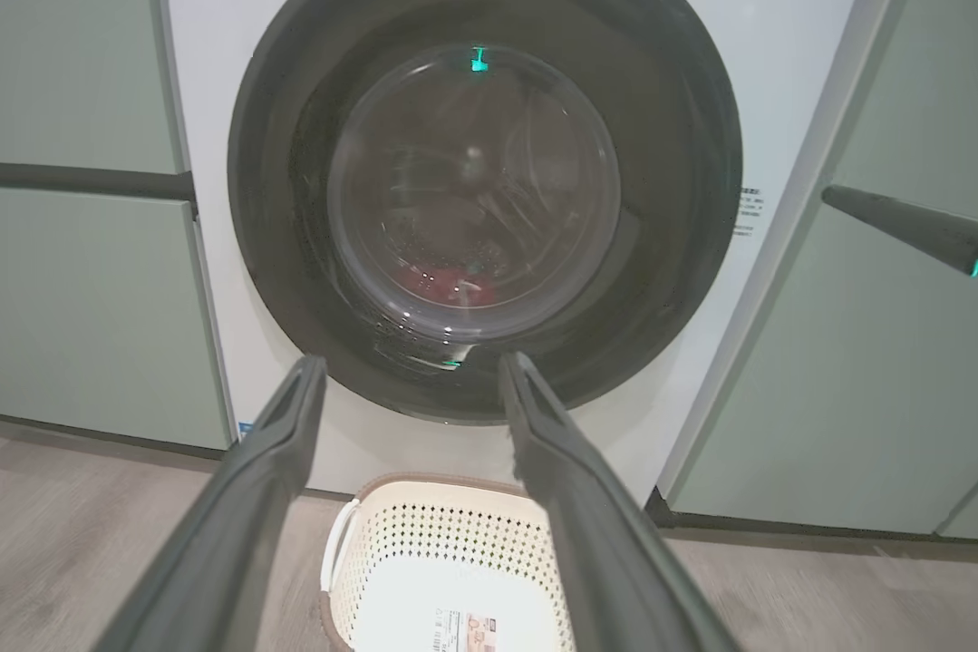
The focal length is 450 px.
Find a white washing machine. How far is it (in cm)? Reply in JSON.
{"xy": [497, 165], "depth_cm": 45.4}
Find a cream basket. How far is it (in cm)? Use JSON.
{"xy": [440, 558], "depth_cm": 62.0}
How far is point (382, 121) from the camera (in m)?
0.445
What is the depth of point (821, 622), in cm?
57.7
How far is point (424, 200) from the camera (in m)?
0.490
